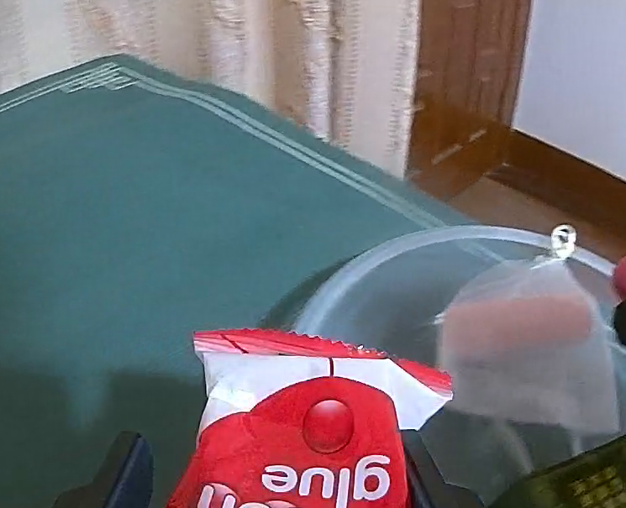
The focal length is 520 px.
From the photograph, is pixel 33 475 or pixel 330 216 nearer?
pixel 33 475

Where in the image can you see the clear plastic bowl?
(387, 280)

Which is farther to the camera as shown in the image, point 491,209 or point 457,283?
point 491,209

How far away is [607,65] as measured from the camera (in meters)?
1.46

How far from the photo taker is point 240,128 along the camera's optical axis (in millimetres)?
423

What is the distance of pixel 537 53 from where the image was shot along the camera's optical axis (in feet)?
5.27

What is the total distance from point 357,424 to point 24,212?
314 mm

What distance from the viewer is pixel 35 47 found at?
1.645ft

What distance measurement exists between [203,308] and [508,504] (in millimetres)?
176

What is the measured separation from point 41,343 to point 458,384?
20.6cm

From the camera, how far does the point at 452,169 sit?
1.59 m

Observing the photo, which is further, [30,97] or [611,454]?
[30,97]

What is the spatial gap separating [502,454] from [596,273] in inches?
4.93

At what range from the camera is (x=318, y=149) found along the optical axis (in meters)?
0.41

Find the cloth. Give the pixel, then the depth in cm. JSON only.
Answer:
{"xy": [1, 254], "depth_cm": 29.0}

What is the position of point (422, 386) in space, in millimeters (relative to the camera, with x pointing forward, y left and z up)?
(116, -26, -30)

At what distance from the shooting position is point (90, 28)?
545 mm

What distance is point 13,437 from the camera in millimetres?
196

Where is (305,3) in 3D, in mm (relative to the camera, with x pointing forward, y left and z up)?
(623, 5, 328)
